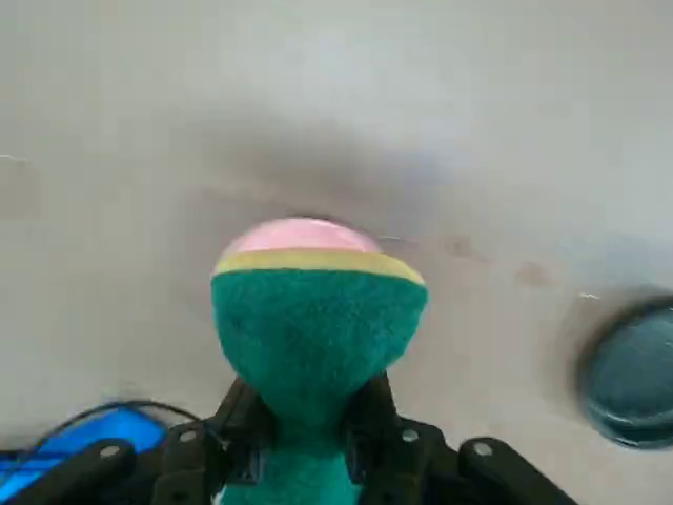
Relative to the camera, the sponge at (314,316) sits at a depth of 11.7 cm.
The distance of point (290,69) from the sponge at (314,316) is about 25.8 cm.
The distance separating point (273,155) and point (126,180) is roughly 12.9 cm.
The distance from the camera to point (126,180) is 34.5 cm.
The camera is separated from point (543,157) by 33.6 cm.
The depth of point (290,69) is 31.5 cm.
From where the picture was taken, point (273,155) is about 33.7 cm away.
